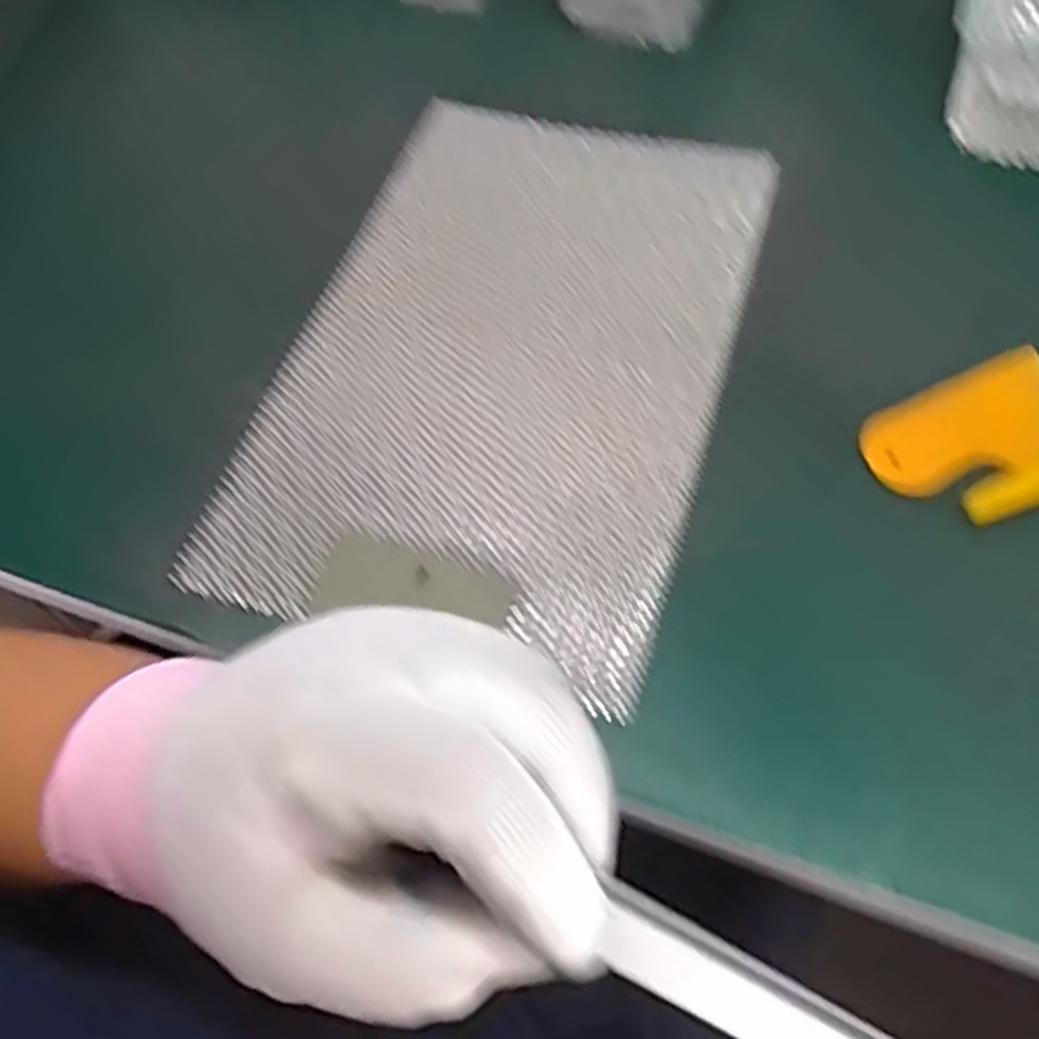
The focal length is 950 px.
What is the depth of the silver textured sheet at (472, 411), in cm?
47.7
